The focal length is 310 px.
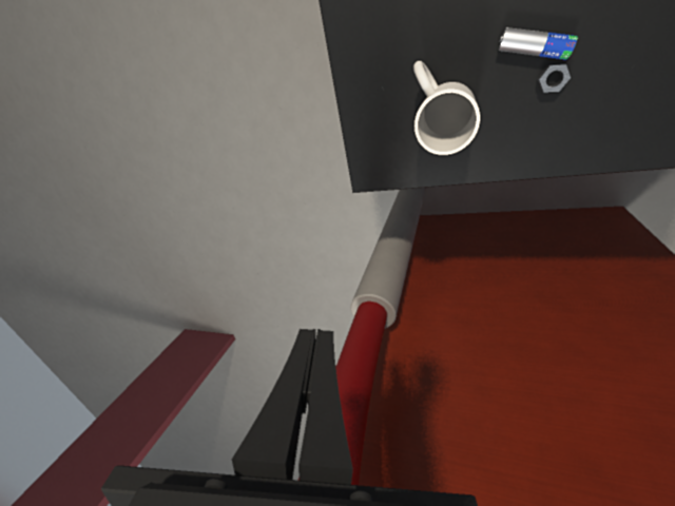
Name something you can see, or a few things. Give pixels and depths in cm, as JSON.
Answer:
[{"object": "mug", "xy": [445, 114], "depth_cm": 40.1}, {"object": "battery", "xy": [537, 43], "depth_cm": 32.6}, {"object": "nut", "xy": [561, 81], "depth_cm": 34.2}]

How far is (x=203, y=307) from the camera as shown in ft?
6.537

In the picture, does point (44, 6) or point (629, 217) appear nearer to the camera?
point (629, 217)

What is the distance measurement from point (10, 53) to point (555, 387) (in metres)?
2.363

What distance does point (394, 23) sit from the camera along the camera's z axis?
37.2 centimetres

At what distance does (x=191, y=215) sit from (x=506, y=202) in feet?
4.720

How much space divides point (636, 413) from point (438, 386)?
0.933 ft

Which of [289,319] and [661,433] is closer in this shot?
[661,433]

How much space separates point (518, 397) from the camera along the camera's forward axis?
52.2cm

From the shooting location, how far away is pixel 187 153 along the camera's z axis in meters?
1.402

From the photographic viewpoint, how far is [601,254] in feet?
2.624

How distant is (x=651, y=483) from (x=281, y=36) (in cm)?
133.7

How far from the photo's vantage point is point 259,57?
109.1 centimetres

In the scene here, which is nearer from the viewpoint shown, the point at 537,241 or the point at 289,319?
the point at 537,241

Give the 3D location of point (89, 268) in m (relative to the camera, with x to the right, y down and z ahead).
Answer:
(-1.742, 0.107, 2.177)

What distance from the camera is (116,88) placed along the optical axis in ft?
4.393

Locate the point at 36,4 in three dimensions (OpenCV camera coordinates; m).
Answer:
(-1.215, -1.002, 1.252)

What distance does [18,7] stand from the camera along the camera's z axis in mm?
1285
